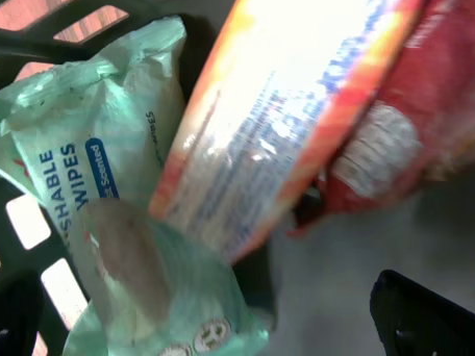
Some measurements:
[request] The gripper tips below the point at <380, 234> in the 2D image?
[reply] Yes
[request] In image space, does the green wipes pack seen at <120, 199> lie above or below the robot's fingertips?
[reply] Above
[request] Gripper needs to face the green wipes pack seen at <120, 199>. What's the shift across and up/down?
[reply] Left: 0.023 meters and up: 0.023 meters
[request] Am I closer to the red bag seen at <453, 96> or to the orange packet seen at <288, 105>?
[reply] The orange packet
